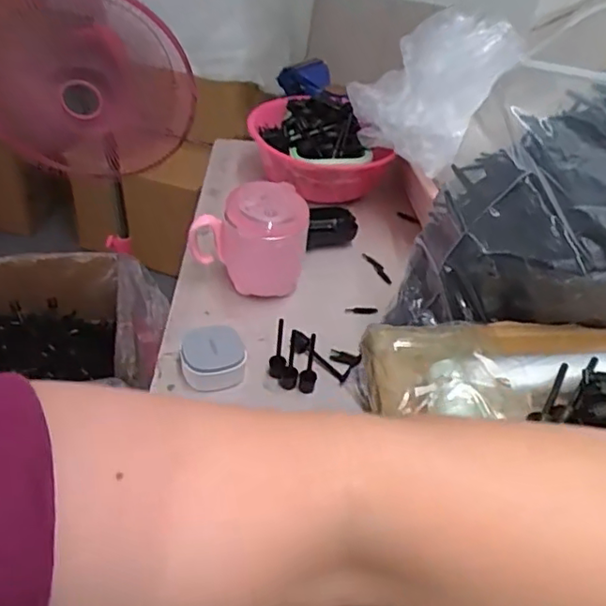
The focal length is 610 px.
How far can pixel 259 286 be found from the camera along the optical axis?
0.595 m

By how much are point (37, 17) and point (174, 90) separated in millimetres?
211

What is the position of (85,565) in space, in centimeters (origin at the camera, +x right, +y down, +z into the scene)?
(-5.6, 6.8, 15.9)

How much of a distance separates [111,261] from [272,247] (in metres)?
0.613

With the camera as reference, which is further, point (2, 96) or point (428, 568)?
point (2, 96)

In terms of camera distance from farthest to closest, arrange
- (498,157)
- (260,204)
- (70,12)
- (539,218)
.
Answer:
(70,12), (260,204), (498,157), (539,218)

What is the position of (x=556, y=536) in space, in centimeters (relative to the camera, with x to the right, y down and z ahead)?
(7.0, 6.4, 16.8)

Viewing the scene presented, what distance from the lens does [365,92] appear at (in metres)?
0.653

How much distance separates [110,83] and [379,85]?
1.628ft

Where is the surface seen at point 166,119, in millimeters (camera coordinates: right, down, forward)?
(-229, -308, 1024)

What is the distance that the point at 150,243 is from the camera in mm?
1661

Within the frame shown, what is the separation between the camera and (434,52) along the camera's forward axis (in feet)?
2.066

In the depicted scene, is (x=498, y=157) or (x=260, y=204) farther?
(x=260, y=204)

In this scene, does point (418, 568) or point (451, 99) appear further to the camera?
point (451, 99)

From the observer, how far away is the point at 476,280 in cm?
41.2

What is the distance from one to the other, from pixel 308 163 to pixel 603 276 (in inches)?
15.42

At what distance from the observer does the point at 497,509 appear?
0.168 m

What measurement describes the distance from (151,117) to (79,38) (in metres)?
0.158

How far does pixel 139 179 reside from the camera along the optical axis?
4.942ft

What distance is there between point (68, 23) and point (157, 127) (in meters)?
0.203

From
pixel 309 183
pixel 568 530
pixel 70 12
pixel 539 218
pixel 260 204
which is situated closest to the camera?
pixel 568 530

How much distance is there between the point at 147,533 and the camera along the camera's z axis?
0.159 metres

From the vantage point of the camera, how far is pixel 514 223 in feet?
1.303
